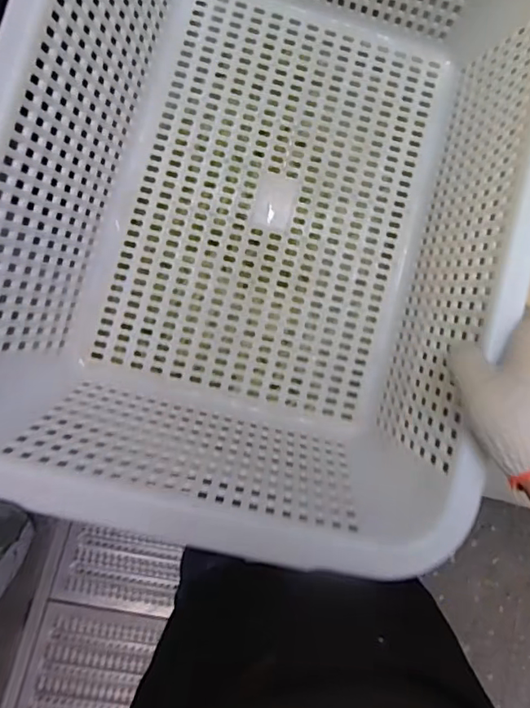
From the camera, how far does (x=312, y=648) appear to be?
0.51 m

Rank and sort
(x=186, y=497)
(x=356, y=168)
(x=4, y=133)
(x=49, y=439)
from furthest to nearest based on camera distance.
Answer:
(x=356, y=168) → (x=49, y=439) → (x=4, y=133) → (x=186, y=497)

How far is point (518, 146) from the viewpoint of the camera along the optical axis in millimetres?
396

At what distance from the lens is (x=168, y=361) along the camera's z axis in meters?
0.57

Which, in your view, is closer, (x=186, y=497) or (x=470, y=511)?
(x=186, y=497)

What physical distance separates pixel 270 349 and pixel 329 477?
0.479ft

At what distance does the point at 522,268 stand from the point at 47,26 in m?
0.40

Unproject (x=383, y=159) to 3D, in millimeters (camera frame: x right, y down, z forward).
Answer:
(133, -217, 543)

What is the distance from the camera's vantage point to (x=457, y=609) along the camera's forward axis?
1379 mm

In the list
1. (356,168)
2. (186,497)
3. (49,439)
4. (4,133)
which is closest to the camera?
(186,497)

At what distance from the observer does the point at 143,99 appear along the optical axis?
528 mm

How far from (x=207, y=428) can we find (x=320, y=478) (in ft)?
0.39

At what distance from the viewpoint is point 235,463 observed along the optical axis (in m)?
0.48

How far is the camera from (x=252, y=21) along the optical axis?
0.53m

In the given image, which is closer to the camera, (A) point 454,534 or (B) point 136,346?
(A) point 454,534

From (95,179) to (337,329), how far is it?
279 mm

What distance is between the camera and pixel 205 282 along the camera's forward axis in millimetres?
558

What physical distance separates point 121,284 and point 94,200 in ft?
0.29

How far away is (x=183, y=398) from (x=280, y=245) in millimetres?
184

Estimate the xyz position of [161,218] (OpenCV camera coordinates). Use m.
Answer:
(-0.101, -0.147, 0.552)

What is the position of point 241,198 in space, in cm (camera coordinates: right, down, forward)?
(-2.0, -17.0, 54.9)

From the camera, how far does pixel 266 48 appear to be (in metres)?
0.53
